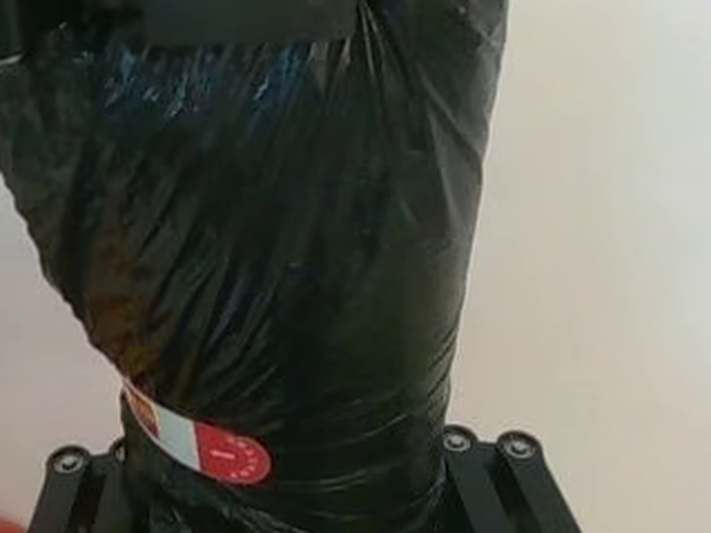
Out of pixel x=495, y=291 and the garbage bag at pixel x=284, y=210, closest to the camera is the garbage bag at pixel x=284, y=210.
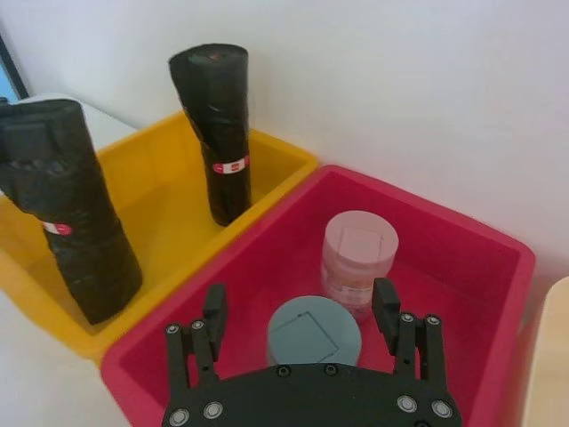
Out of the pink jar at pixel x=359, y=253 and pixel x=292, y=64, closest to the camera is the pink jar at pixel x=359, y=253.
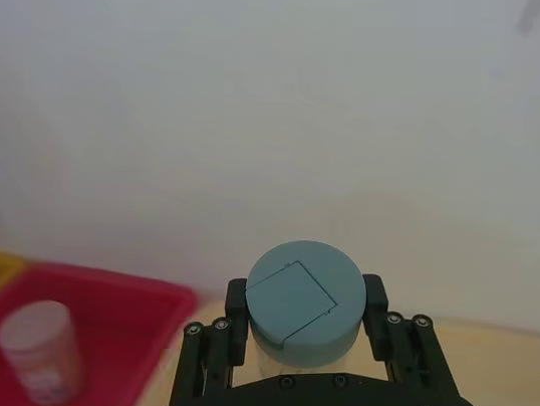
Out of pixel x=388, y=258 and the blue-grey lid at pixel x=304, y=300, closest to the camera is the blue-grey lid at pixel x=304, y=300.
